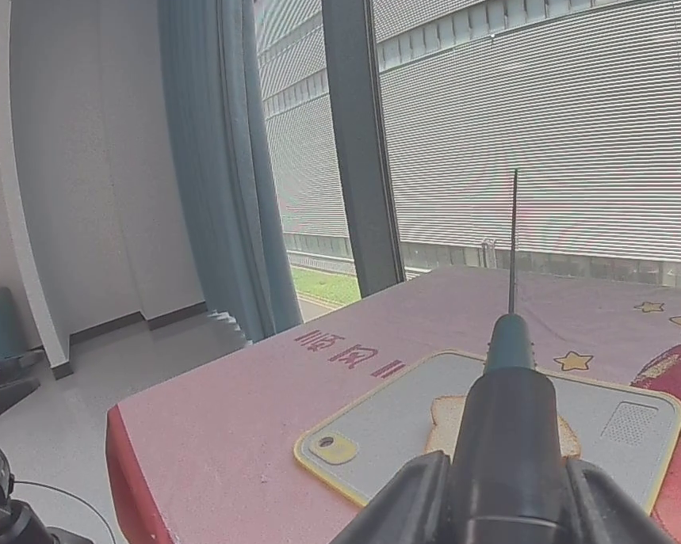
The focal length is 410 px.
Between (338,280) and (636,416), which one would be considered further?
(338,280)

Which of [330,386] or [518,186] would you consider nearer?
[330,386]

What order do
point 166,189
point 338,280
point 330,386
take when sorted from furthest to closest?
point 166,189 > point 338,280 > point 330,386

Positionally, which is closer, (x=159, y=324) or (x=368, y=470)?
(x=368, y=470)

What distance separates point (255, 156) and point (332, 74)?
1.978 ft

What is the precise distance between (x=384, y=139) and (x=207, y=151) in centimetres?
106.8

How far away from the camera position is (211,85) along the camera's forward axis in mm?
1866

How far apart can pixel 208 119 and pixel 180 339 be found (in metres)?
1.605

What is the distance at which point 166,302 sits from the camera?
10.884 feet

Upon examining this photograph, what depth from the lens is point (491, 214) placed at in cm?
118.0

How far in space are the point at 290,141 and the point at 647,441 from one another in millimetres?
1973

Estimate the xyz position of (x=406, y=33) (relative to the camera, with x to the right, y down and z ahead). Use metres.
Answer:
(0.170, -0.791, 1.260)

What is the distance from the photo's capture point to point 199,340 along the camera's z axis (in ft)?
9.449

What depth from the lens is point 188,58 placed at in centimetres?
215.8

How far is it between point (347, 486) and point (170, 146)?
312.5 cm

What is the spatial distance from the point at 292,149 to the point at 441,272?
1453mm

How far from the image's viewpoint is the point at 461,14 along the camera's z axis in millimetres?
1051

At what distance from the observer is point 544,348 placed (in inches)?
15.28

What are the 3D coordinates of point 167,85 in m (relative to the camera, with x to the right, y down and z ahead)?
(-1.208, -1.176, 2.682)

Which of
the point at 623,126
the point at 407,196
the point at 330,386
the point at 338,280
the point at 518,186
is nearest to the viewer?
the point at 330,386

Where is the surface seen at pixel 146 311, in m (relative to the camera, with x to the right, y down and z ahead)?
(-1.494, 0.302, 3.270)

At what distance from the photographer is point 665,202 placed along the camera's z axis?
72.2cm

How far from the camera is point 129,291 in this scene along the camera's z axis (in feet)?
11.020
